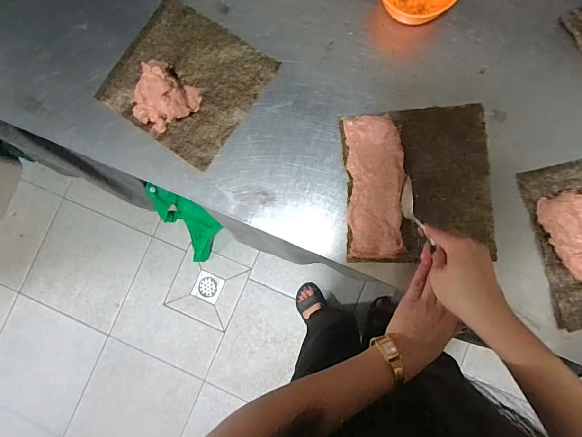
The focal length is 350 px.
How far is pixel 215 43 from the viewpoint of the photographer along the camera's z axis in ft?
1.637

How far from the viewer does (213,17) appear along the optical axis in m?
0.501

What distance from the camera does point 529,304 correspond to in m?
0.444

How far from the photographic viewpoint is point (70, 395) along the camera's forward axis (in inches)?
51.47

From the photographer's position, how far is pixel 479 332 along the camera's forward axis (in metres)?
0.319

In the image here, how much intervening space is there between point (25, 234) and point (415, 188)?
1.459m

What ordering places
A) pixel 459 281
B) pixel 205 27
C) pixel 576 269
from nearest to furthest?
pixel 459 281 → pixel 576 269 → pixel 205 27

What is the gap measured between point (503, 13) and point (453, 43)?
76mm

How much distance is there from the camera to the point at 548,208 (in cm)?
43.4

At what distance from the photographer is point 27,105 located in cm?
50.6

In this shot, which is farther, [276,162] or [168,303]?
[168,303]

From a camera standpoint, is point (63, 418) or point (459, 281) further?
point (63, 418)

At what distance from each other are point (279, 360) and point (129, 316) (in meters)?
0.584

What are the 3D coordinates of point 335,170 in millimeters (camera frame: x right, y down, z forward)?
(60, -64, 471)

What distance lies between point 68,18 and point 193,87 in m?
0.219

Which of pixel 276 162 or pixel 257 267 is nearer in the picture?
pixel 276 162

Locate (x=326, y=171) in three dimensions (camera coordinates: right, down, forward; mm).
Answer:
(47, -63, 473)

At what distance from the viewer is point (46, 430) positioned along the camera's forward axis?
1.308m

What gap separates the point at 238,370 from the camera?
1258 mm

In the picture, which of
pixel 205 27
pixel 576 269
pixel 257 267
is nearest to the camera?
pixel 576 269

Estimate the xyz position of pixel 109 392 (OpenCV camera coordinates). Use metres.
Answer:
(-0.672, 0.641, 1.300)

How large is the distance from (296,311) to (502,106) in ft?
3.186

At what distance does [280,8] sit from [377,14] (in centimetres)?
13.6
